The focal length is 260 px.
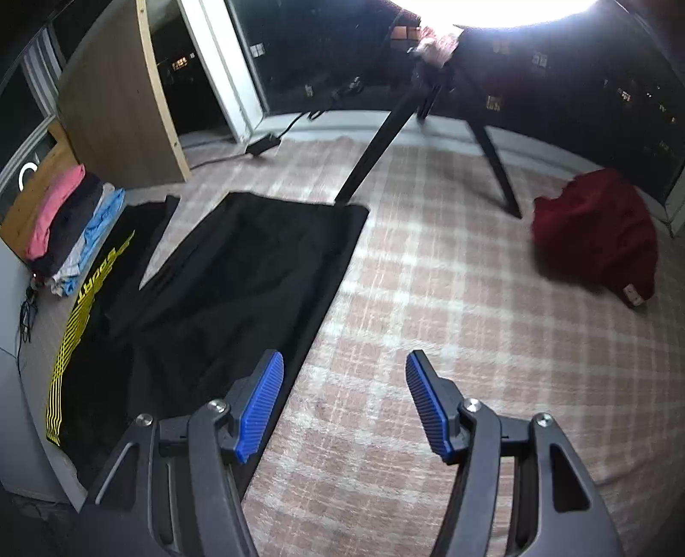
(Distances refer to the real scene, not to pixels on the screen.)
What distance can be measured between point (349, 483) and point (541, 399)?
0.147 m

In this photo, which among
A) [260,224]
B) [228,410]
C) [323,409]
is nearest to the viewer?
[228,410]

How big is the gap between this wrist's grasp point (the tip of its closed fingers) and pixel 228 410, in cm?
7.1

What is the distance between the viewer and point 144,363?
20.1 centimetres

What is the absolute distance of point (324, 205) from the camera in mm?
255

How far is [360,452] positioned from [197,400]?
137 millimetres

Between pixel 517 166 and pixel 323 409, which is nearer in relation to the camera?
pixel 323 409

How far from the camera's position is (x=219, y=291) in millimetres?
227

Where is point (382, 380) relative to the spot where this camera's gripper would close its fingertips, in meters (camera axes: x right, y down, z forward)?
(0.025, 0.029, 0.039)

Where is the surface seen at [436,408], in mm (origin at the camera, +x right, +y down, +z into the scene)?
(29, 40, 73)

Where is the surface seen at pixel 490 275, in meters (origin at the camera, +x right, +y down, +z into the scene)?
(0.120, -0.007, 0.191)

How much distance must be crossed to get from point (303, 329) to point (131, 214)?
16.51 inches

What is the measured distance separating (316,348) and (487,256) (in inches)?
6.26

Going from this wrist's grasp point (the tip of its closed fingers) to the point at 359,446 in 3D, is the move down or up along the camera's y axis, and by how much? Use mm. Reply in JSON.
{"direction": "down", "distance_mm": 70}

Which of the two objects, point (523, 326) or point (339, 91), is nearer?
point (523, 326)

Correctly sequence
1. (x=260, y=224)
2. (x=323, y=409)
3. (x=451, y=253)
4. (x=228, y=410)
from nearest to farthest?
(x=228, y=410) < (x=323, y=409) < (x=451, y=253) < (x=260, y=224)

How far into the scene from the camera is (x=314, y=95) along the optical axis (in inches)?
12.04

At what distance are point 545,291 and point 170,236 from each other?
1.384 ft

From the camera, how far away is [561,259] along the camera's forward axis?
6.75 inches

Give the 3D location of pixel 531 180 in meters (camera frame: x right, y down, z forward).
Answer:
(0.223, -0.123, 0.235)

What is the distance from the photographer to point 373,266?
0.213m

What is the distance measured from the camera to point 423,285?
7.77 inches

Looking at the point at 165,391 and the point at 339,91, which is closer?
the point at 165,391

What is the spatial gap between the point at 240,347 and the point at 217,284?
73mm

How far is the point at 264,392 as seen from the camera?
89 millimetres

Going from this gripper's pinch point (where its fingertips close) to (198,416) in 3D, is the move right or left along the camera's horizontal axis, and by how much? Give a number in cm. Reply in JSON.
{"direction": "left", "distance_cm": 4.5}

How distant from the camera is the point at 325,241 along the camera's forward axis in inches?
9.15
